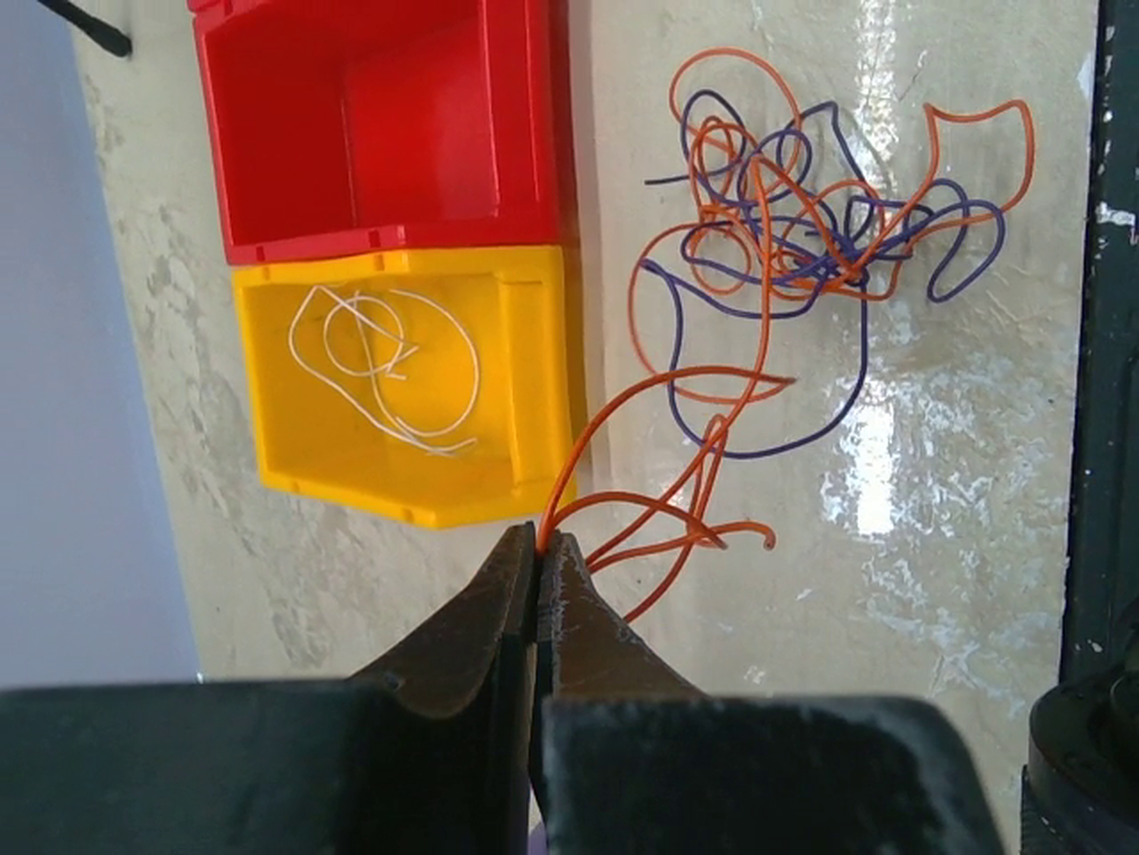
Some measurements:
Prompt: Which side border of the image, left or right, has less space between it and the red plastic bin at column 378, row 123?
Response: Left

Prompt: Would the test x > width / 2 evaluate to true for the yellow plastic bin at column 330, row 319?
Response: No

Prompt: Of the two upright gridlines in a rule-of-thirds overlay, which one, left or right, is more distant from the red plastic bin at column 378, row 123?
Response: Right

